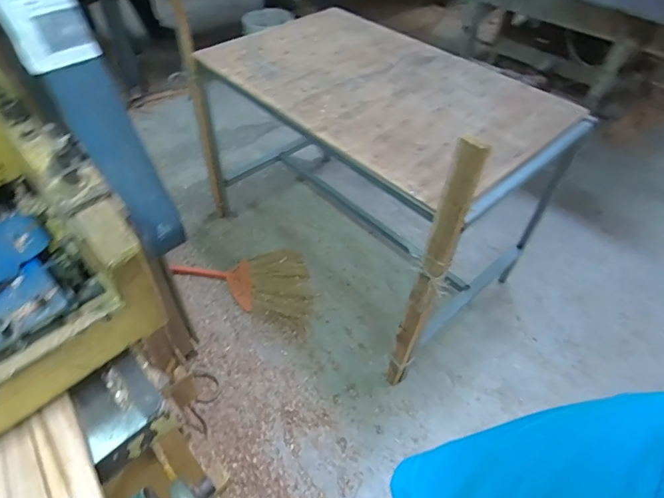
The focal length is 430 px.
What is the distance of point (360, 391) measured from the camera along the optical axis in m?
1.53

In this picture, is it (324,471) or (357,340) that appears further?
(357,340)

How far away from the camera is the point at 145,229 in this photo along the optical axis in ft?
2.64

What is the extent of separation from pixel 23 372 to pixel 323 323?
1193 millimetres

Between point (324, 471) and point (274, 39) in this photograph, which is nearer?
point (324, 471)

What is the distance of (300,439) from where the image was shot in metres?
1.41

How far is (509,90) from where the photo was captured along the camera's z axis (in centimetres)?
132.2

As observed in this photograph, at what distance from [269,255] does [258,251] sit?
0.274 ft

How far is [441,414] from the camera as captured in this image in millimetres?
1485

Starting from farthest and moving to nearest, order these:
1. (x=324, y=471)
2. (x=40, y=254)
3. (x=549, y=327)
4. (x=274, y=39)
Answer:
(x=549, y=327) → (x=274, y=39) → (x=324, y=471) → (x=40, y=254)

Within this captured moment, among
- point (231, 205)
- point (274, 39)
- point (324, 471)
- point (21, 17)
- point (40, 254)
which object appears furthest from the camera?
point (231, 205)

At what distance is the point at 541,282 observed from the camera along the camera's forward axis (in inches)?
73.00

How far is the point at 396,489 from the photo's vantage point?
0.28 metres

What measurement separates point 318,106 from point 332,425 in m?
1.02

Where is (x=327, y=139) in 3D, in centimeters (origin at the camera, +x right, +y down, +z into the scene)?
(-1.4, -29.5, 116.0)

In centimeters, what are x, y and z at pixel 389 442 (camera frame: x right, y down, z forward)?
(18.0, 61.4, 141.1)

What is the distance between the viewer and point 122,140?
2.437ft

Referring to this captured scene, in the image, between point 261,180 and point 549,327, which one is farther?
point 261,180

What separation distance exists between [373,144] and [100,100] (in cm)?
67.5

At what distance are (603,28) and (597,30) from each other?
48 millimetres

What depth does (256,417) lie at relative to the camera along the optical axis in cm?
145.0

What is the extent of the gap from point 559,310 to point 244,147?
172.7cm

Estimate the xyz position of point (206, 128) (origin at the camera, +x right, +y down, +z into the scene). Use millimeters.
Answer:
(-508, -491, 1724)
